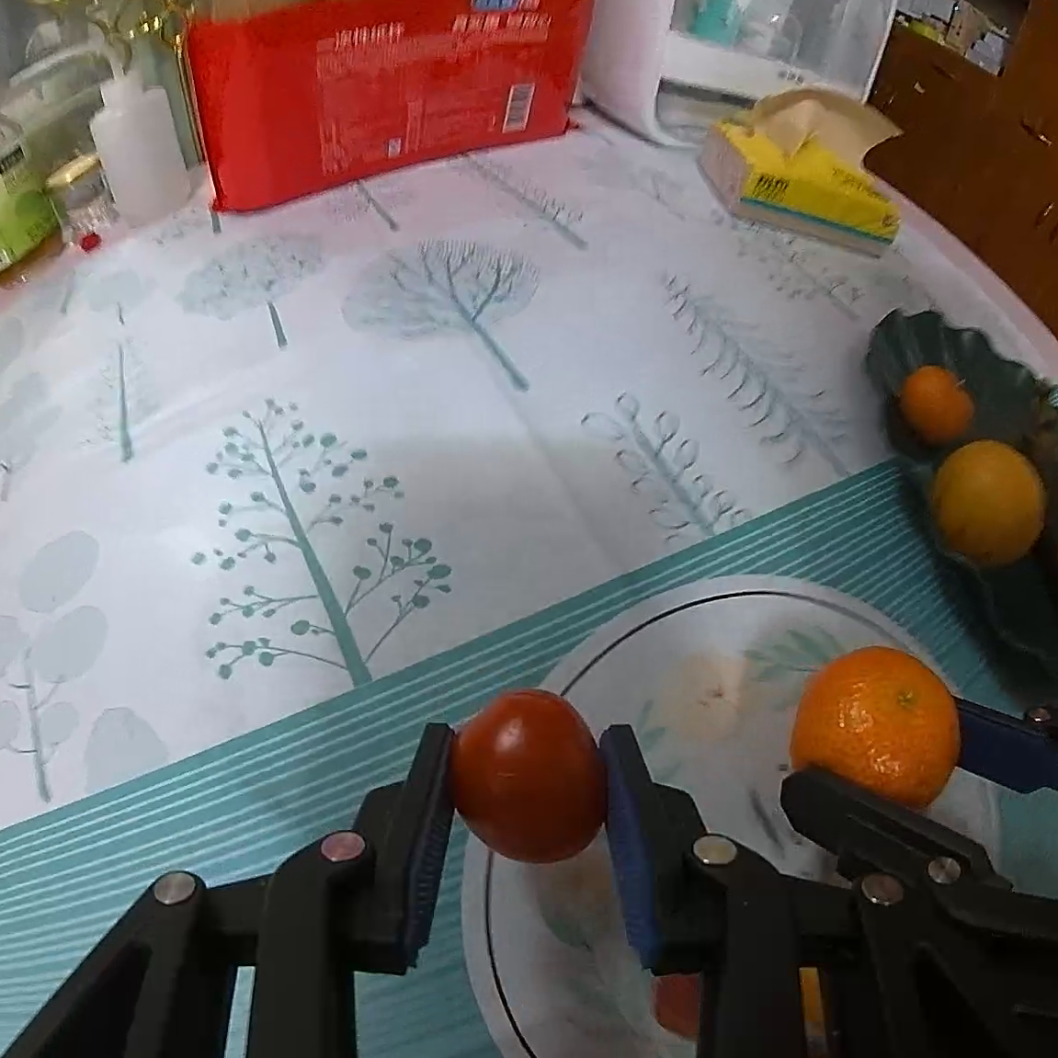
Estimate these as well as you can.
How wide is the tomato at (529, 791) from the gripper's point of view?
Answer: Just about 3.2 centimeters.
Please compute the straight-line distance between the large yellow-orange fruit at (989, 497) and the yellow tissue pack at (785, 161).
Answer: Looks like 27.4 centimeters.
